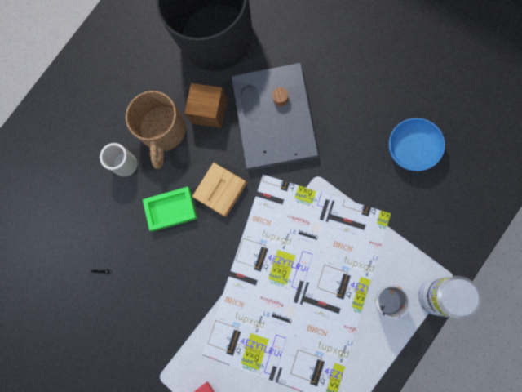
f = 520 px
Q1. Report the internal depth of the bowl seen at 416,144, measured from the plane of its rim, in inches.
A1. 0.8 in

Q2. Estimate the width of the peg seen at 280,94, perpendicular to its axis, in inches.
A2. 1.0 in

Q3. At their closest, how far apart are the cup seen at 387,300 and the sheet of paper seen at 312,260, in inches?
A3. 0.5 in

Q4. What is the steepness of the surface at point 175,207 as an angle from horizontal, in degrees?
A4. 0°

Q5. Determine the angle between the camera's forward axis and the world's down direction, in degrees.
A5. 12°

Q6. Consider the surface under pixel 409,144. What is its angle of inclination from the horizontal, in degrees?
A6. 0°

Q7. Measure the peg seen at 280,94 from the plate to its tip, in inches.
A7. 0.7 in

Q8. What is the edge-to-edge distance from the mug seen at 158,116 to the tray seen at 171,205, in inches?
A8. 1.6 in

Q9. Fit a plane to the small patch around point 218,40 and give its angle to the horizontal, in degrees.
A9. 90°

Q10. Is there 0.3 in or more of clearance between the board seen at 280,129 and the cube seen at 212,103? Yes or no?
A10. Yes

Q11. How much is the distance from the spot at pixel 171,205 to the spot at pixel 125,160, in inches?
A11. 4.0 in

